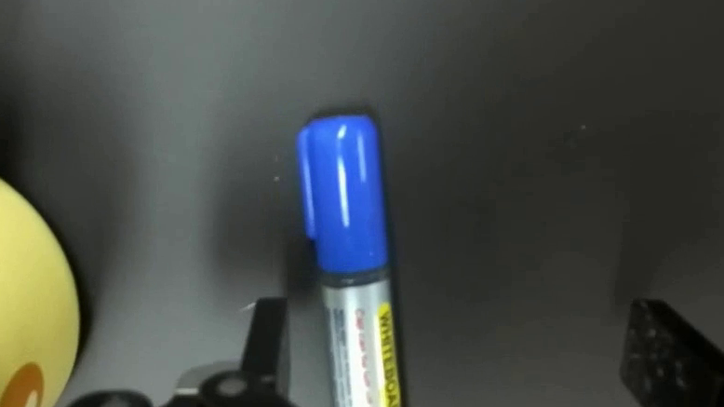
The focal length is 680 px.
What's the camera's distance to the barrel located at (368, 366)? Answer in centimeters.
16.9
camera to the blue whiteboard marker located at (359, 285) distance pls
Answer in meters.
0.166
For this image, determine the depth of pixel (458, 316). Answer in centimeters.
18.4
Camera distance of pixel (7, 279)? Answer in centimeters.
14.5
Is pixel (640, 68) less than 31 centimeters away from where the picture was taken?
Yes.
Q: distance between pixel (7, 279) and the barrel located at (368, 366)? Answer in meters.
0.086
